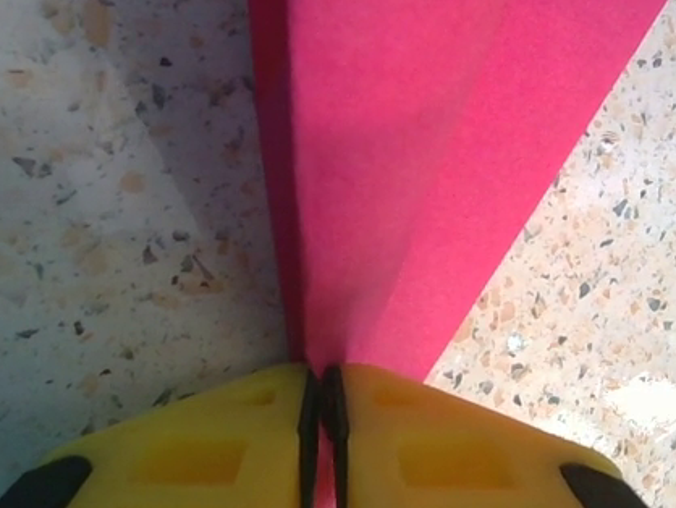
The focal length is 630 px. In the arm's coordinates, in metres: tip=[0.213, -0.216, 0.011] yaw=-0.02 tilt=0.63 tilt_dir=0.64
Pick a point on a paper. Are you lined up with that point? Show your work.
Paper: at (430, 65)
Where the gripper would land if lowered straight down: (325, 392)
Error right in the picture ≈ 0.017 m
Error up in the picture ≈ 0.048 m
Picture right, in the arm's axes = (cos(yaw), sin(yaw)) = (cos(-0.02), sin(-0.02)) = (1.000, -0.020)
Picture up, in the arm's axes = (-sin(yaw), cos(yaw)) = (0.020, 1.000)
Move = error right · picture right + error up · picture up = 0.017 · (1.000, -0.020) + 0.048 · (0.020, 1.000) = (0.018, 0.048) m
Goal = tip + move = (0.213, -0.216) + (0.018, 0.048) = (0.231, -0.168) m
Distance to move = √(0.018² + 0.048²) = 0.051 m
Lined up (within 0.02 m)? 0.051 ≥ 0.02, so no
